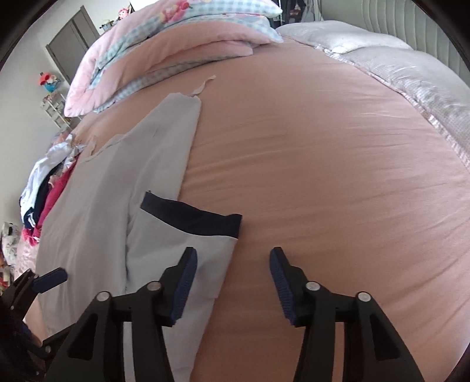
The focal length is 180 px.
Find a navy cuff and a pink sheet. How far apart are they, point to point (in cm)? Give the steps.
Navy cuff: pixel (194, 217), depth ≈ 14.8 cm
Pink sheet: pixel (322, 164), depth ≈ 15.2 cm
Gap in the image plane ≈ 12.5 cm
Depth gap = 15.2 − 14.8 = 0.4 cm
Straight-line distance = √(gap in the image plane² + depth gap²) = √(12.5² + 0.4²) = 12.5 cm
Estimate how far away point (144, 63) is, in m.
0.414
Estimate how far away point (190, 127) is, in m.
0.231
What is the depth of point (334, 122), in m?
0.178
